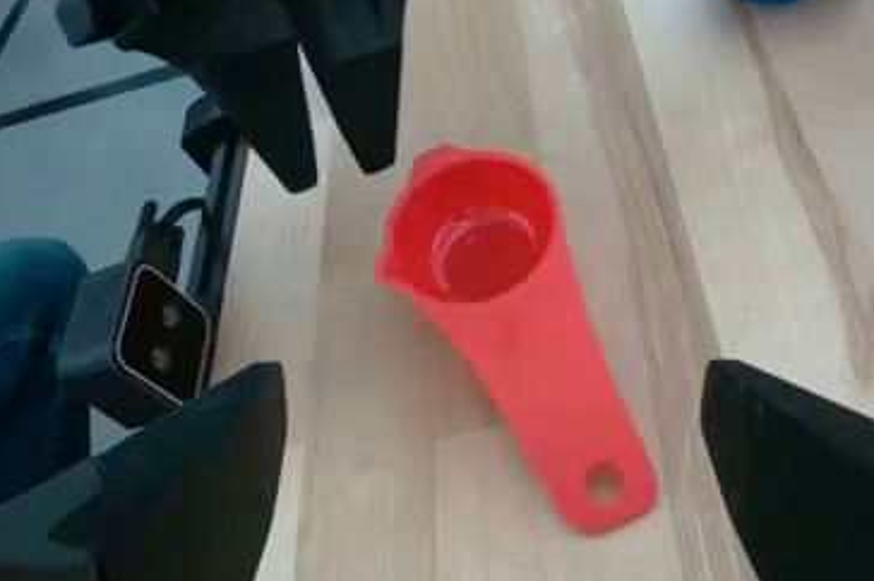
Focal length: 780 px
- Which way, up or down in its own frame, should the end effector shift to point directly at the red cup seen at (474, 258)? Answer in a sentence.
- Shift down.
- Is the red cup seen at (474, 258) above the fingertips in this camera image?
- Yes.
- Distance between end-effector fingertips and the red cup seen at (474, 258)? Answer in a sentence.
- I'd put it at 0.168 meters.
